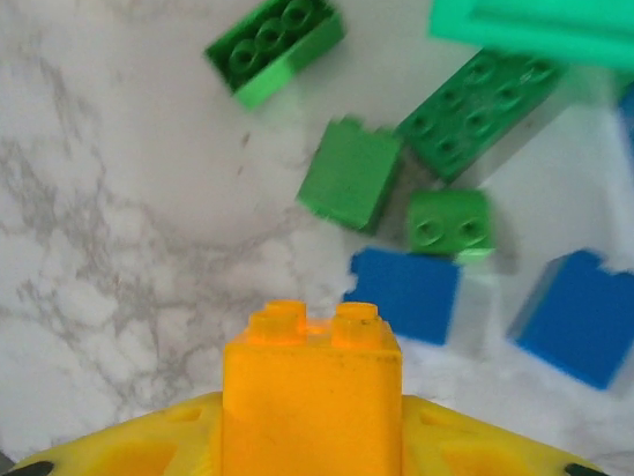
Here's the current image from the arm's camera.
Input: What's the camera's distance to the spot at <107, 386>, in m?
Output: Depth: 0.233 m.
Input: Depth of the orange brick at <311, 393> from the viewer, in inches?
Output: Maybe 3.1 in.
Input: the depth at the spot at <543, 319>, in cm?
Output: 16.3 cm.
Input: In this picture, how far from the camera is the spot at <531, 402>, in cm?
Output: It's about 18.6 cm away.
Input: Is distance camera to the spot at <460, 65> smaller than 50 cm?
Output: Yes.
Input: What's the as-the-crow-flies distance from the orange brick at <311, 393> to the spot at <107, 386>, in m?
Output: Close to 0.196 m.
